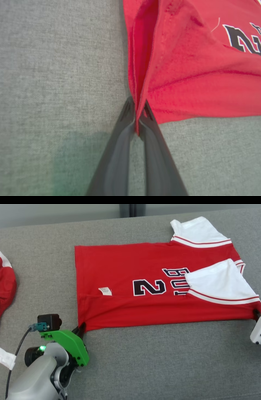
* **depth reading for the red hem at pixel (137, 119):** 0.084 metres
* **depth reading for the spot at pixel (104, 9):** 0.113 metres
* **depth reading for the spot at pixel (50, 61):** 0.088 metres
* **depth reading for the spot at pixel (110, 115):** 0.092 metres
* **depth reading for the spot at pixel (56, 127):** 0.081 metres
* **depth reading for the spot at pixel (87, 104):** 0.089 metres
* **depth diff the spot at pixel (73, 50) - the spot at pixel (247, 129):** -0.036 metres
